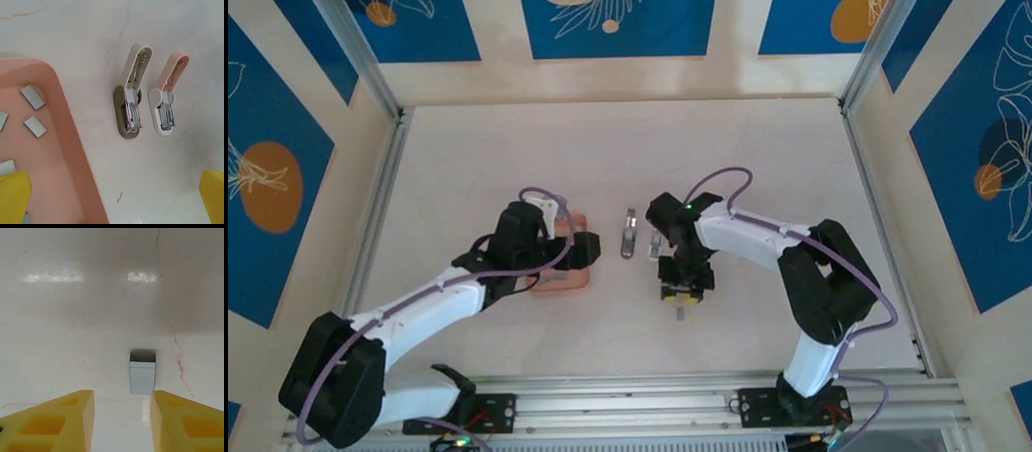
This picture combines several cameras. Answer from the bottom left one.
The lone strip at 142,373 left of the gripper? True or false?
false
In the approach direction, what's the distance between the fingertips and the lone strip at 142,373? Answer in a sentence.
In the pointing direction, the distance still to close between the jaws and the lone strip at 142,373 is 1.1 in.
